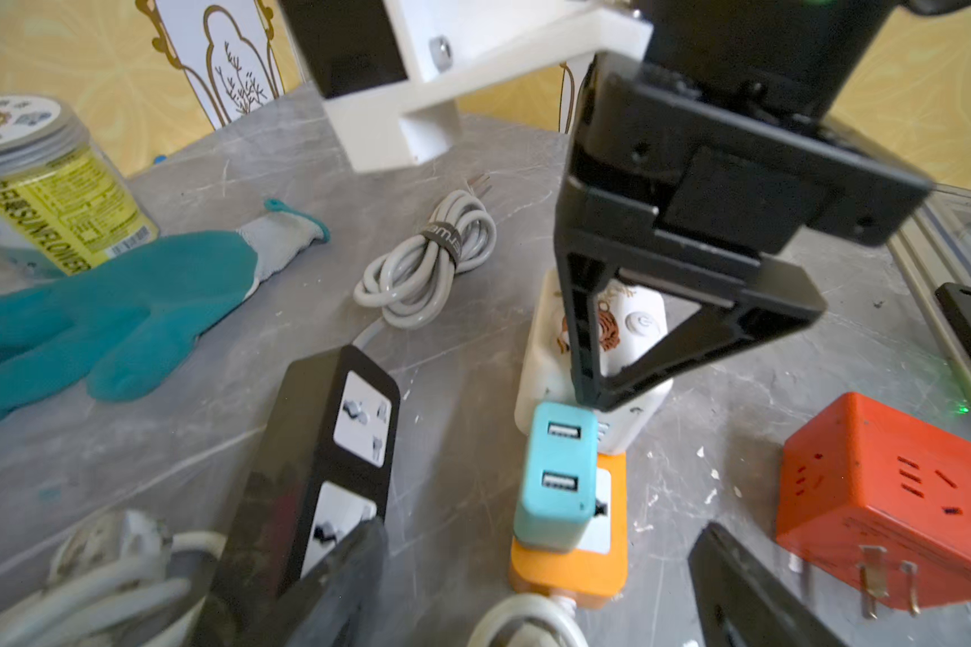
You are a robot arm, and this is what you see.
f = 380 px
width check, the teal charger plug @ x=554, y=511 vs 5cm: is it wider No
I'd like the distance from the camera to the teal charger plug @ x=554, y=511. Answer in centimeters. 12.5
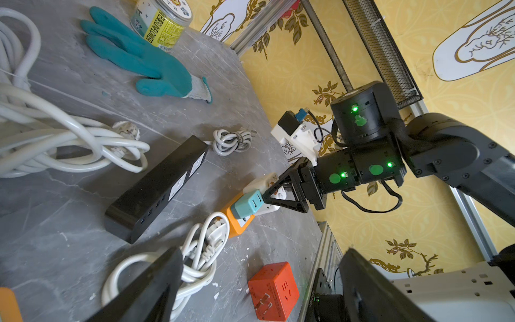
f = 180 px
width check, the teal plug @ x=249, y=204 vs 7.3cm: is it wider No
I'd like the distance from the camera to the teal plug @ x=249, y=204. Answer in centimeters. 29.2
